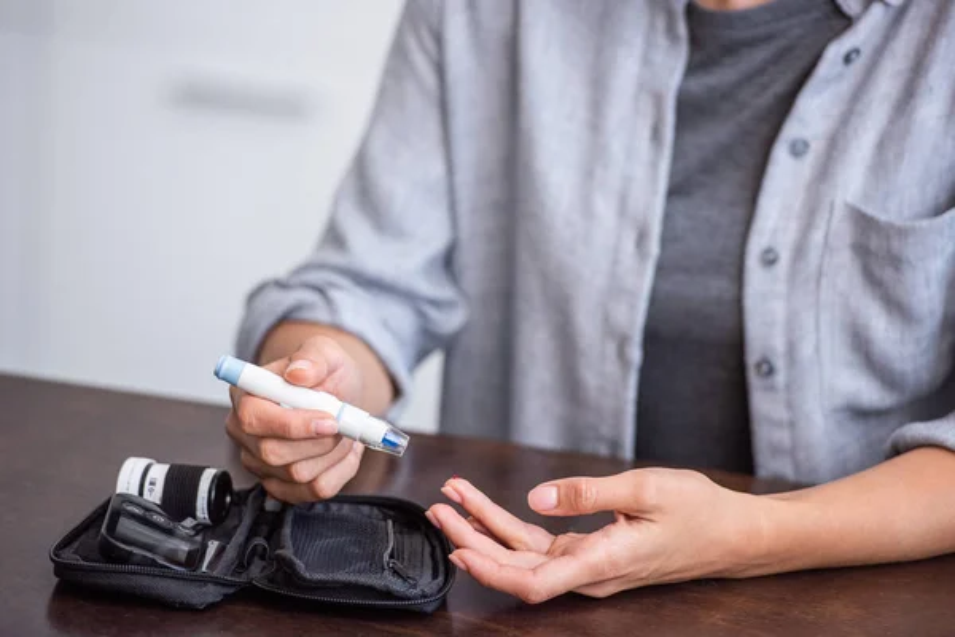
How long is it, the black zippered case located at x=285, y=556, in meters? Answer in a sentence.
Lengthwise, the black zippered case located at x=285, y=556 comes in at around 0.200 meters.

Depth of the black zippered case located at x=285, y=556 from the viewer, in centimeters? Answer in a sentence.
From the lens, the black zippered case located at x=285, y=556 is about 85.0 centimeters away.

